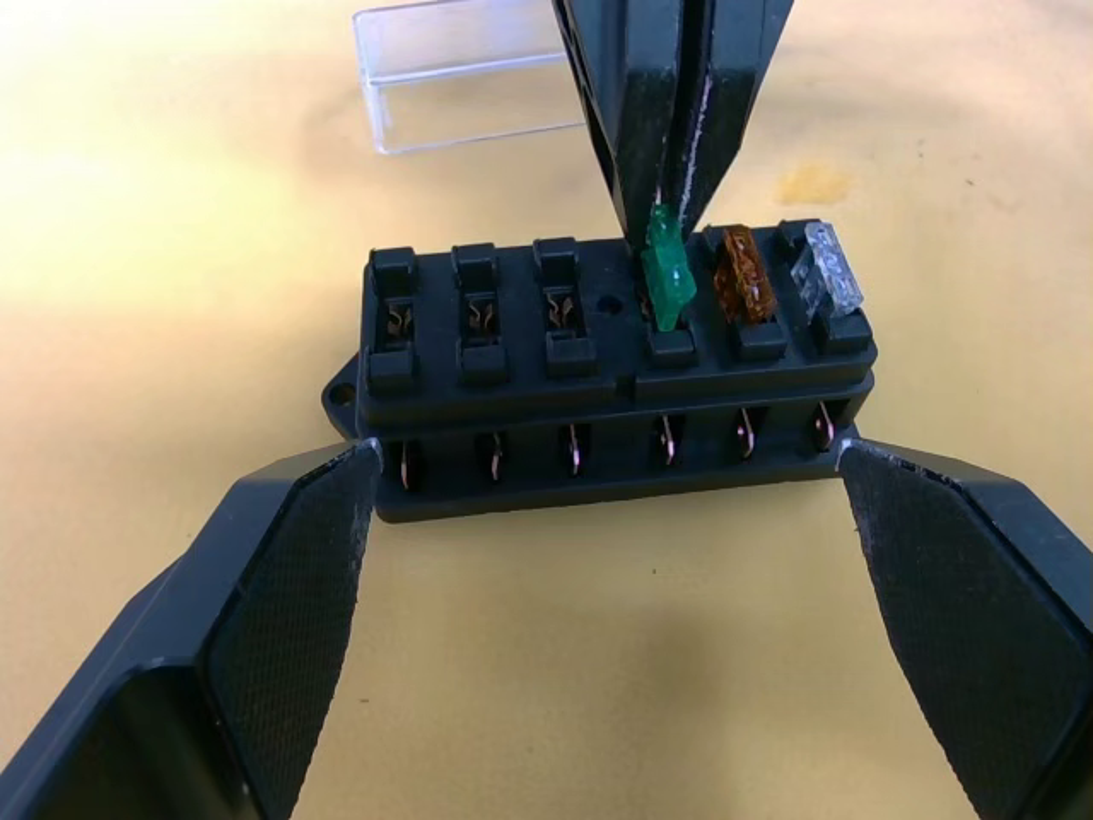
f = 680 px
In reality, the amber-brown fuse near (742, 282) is 1.0 centimeters wide.
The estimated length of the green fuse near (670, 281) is 1.9 centimeters.
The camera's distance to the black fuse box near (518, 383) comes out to 12.6 centimeters.
